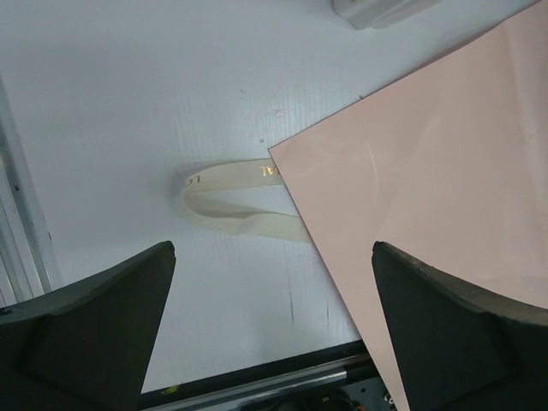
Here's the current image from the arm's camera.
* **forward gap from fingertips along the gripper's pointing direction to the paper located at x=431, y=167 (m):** 0.17
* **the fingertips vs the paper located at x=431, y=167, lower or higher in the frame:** lower
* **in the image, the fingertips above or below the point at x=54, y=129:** below
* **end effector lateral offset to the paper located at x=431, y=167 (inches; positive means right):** +6
